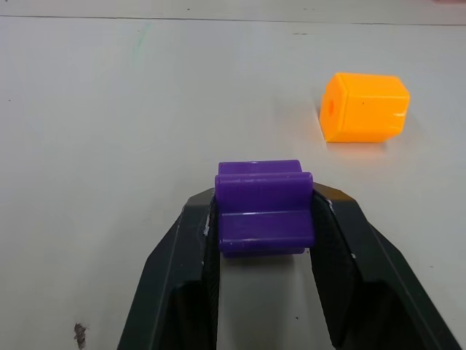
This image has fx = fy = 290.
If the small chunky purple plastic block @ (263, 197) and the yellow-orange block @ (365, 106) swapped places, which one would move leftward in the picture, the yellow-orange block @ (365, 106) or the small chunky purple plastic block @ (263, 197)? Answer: the yellow-orange block
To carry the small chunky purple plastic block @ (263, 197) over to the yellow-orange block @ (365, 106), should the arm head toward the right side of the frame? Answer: yes
